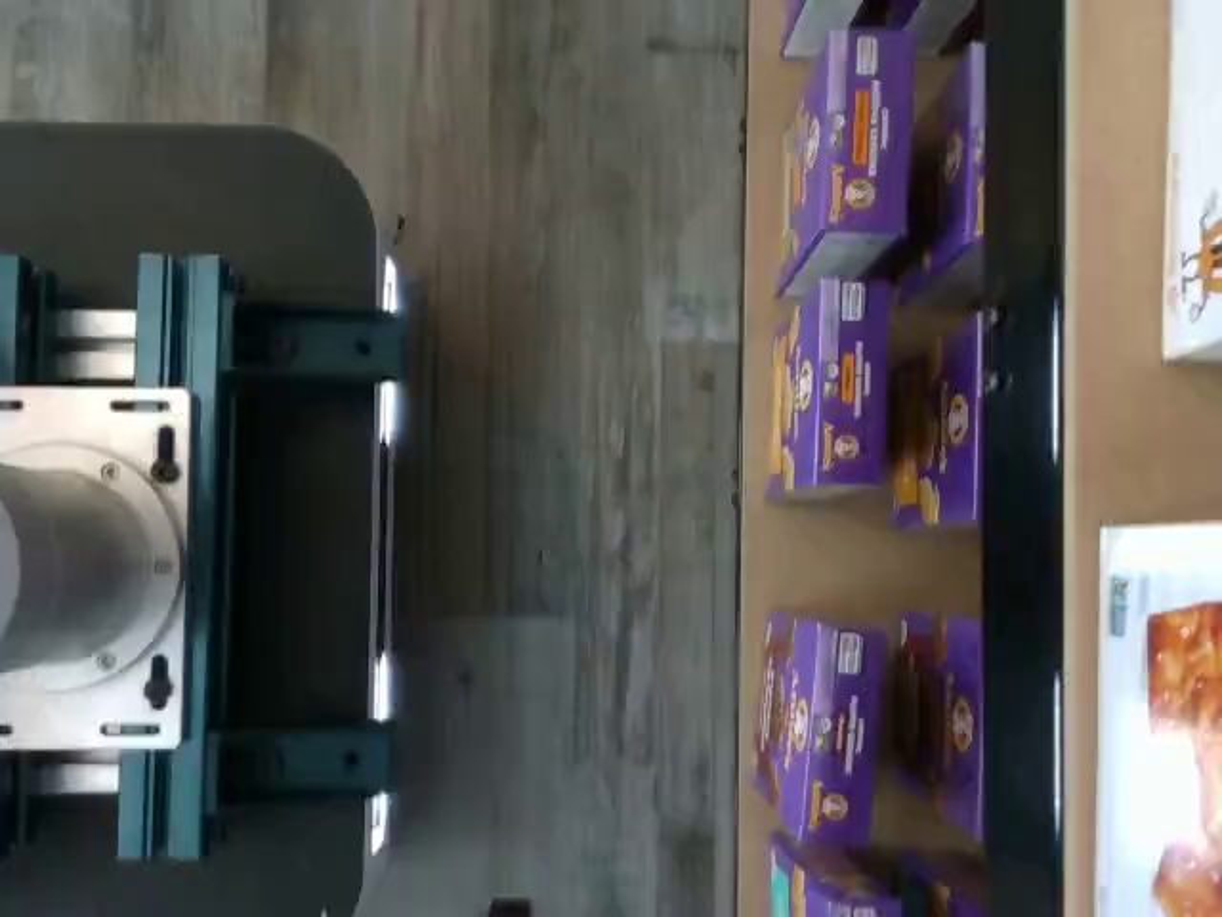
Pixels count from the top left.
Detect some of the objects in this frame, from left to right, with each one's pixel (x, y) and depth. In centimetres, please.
purple box: [816, 734], 73.9 cm
purple box: [835, 425], 75.7 cm
purple box: [846, 148], 76.5 cm
purple box: [940, 394], 83.7 cm
purple box: [940, 675], 82.8 cm
purple box: [949, 144], 82.7 cm
white box: [1159, 677], 26.3 cm

